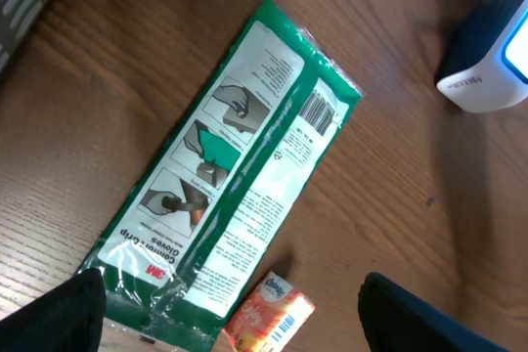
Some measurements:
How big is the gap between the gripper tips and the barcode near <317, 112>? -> 24.6 centimeters
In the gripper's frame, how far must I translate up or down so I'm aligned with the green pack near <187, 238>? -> down: 9.2 centimeters
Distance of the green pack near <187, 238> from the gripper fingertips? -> 17.7 centimeters
